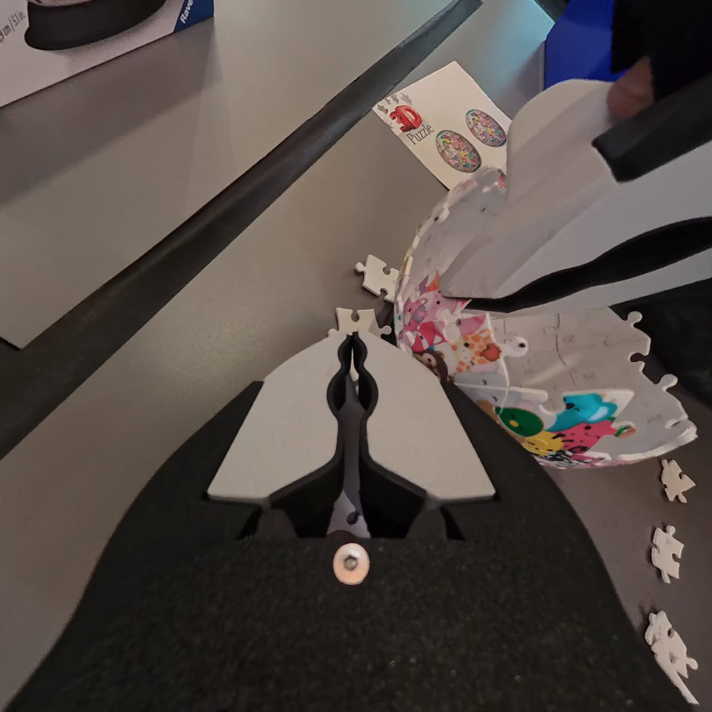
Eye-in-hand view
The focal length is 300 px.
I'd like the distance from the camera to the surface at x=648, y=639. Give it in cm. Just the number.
19
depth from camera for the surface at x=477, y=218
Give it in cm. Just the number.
13
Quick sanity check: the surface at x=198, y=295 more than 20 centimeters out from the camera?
No.
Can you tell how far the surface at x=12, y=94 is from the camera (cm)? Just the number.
14
